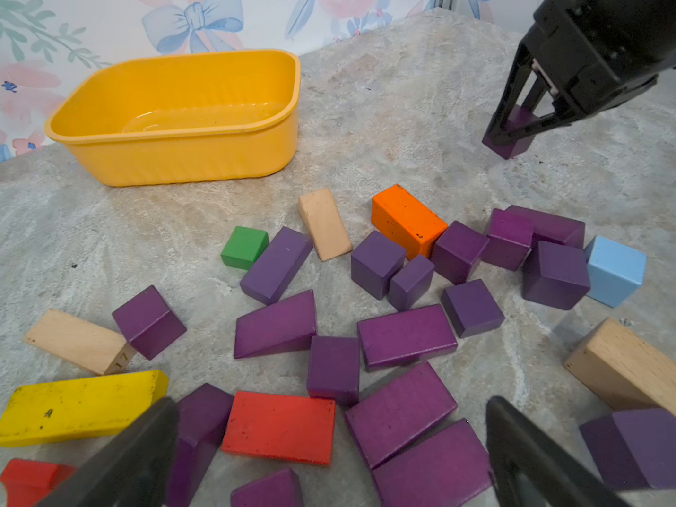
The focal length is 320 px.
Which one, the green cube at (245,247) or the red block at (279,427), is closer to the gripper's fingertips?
The red block.

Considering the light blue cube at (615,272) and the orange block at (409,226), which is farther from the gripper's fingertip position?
The light blue cube.

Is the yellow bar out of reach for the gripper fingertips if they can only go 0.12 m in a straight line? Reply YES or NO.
YES.

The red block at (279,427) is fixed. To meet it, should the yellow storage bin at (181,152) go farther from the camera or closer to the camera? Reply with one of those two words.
Closer.

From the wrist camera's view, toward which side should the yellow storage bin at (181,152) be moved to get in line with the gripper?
Right.

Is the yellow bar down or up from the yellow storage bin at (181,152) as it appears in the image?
Down.

